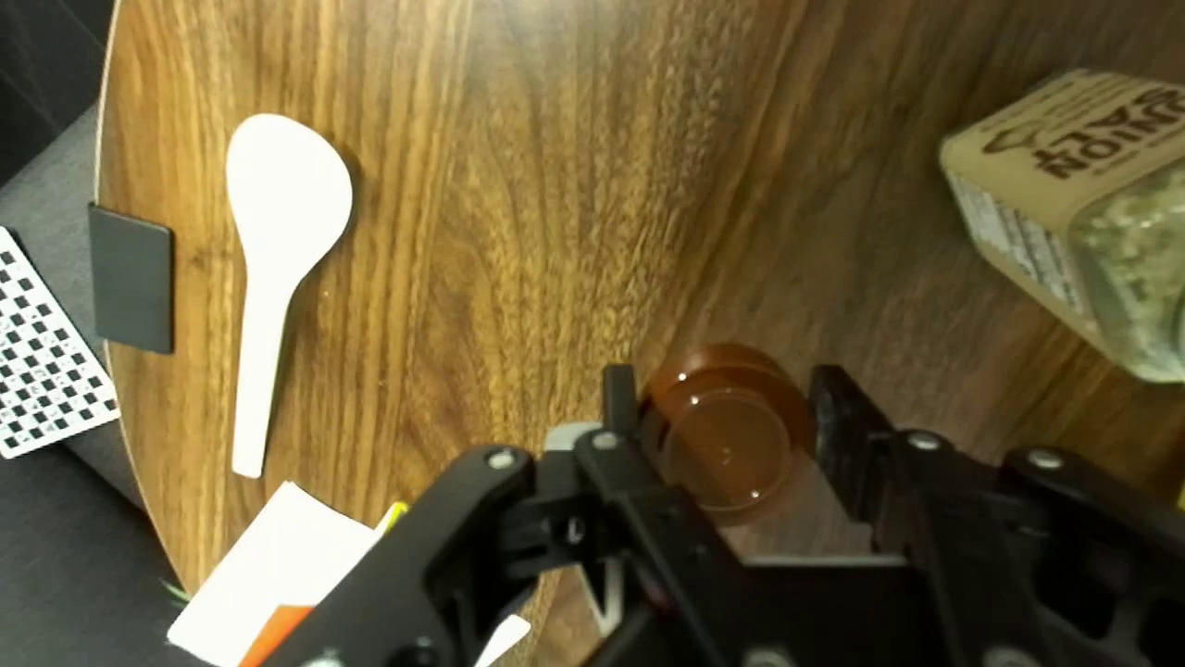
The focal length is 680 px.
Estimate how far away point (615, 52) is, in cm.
19.1
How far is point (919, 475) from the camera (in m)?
0.110
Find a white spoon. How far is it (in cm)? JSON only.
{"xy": [290, 191], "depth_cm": 20.6}
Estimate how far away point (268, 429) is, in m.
0.255
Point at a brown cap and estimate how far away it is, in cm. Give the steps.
Location: (726, 410)
Endpoints: (659, 370), (788, 475)
Apparent span = √((788 − 659)² + (475 − 370)²) = 166 px
True span ≈ 4.1 cm
Distance = focal length × true span / apparent span = 680 × 4.1 / 166 = 16.8 cm
